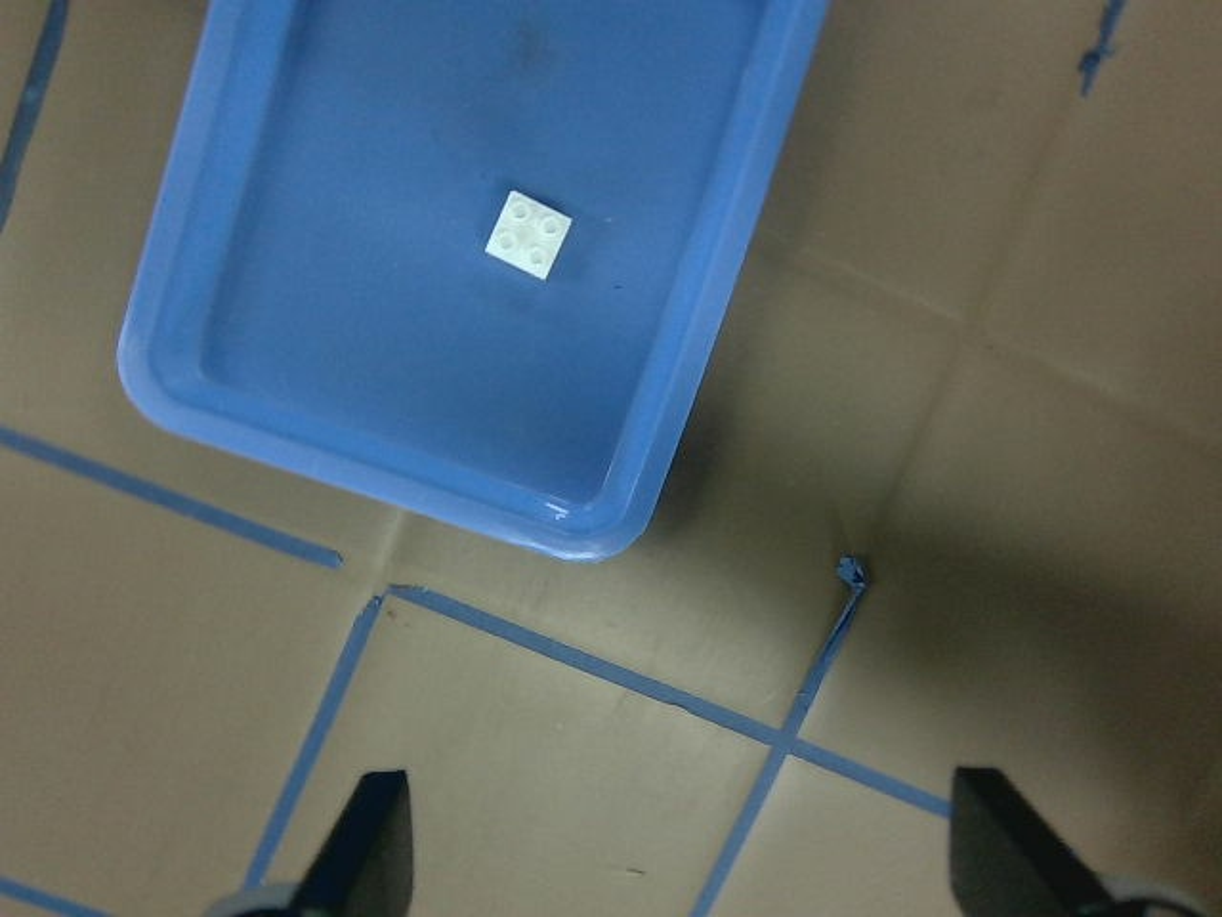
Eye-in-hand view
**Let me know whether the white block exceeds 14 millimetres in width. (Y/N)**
Y.

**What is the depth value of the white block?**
About 428 millimetres.

